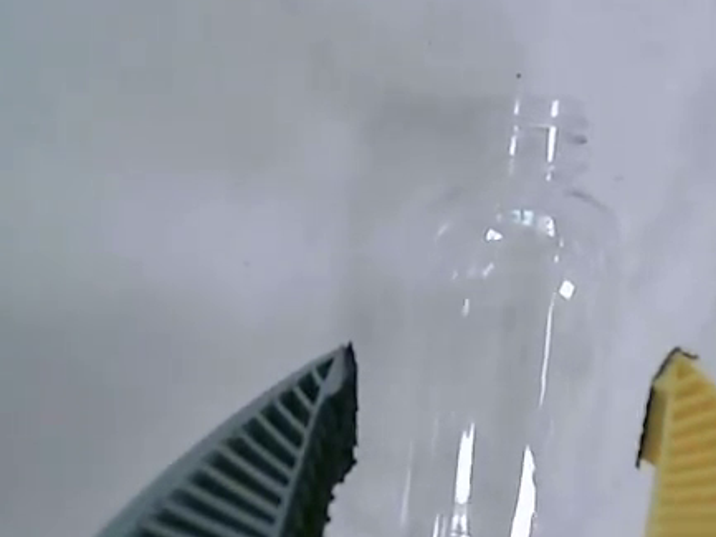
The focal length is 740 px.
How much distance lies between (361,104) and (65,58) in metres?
0.06

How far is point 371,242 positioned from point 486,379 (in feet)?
0.13

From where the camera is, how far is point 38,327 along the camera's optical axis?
0.17 metres

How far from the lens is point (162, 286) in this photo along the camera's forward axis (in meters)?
0.17

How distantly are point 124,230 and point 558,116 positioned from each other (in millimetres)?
97

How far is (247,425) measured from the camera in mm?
105

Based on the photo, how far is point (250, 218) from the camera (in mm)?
164

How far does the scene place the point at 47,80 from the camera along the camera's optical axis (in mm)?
163

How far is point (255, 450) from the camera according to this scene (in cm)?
10.1

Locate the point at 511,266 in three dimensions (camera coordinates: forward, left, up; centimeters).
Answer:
(16.2, -3.4, 0.0)

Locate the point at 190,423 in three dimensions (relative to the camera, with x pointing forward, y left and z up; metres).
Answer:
(0.172, 0.037, -0.035)

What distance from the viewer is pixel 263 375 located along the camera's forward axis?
17.0cm

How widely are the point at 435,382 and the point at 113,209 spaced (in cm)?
8.0

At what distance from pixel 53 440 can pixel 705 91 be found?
162 mm

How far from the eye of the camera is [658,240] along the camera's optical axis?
15.9cm

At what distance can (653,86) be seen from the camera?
0.15 m

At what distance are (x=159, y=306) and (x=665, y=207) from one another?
0.371 ft

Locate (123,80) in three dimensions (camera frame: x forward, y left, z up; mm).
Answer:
(162, 50, 40)
